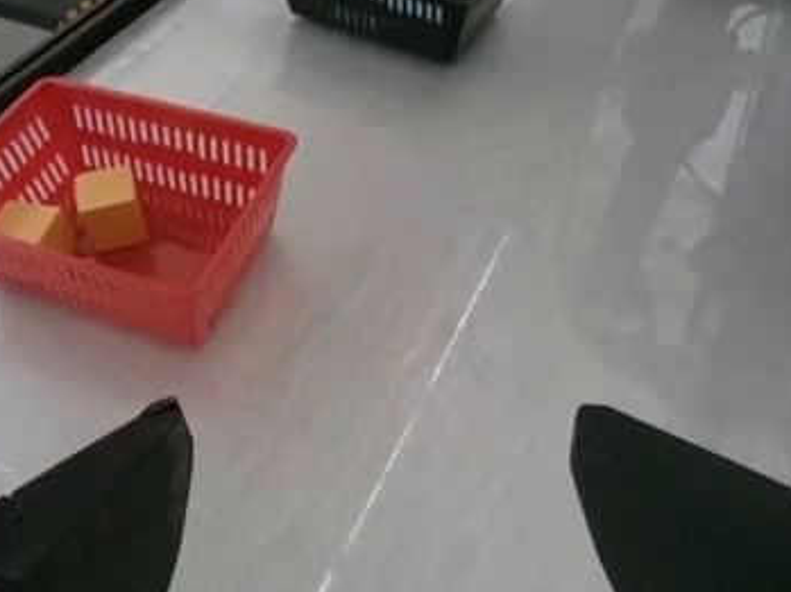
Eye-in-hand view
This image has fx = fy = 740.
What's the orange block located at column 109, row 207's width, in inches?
Around 1.2 inches.
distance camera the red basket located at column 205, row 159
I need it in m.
Around 0.381 meters.
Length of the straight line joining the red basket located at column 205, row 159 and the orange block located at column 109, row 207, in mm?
Around 54 millimeters.
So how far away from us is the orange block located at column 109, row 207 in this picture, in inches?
Around 14.6 inches.
